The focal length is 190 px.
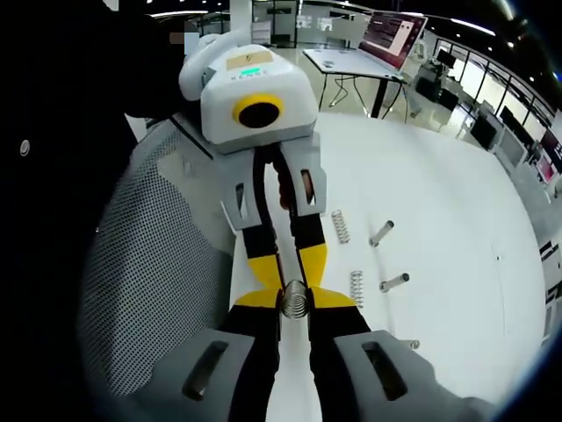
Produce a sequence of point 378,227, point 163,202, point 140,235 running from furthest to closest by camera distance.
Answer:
point 378,227 > point 163,202 > point 140,235

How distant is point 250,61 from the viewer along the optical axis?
7.6cm

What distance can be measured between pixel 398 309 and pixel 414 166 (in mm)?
329

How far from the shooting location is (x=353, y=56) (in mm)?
483

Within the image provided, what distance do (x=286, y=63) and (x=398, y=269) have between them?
11.16 inches

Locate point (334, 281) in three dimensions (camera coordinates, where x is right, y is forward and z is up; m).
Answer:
(0.061, 0.229, -0.097)

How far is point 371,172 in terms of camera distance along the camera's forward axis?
347mm

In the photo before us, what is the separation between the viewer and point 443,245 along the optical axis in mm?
250

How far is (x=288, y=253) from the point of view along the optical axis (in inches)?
9.99

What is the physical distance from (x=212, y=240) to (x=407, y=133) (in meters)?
0.590

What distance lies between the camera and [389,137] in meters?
0.430

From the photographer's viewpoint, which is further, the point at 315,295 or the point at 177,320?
the point at 177,320

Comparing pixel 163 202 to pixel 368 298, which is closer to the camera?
pixel 163 202

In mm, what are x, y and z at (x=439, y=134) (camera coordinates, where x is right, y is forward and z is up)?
(562, 481, 273)

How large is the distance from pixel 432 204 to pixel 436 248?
4.06 inches

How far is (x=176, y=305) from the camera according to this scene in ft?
0.549

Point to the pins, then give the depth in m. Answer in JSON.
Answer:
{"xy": [394, 281], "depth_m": 0.187}

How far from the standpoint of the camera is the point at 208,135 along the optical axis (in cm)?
10.4
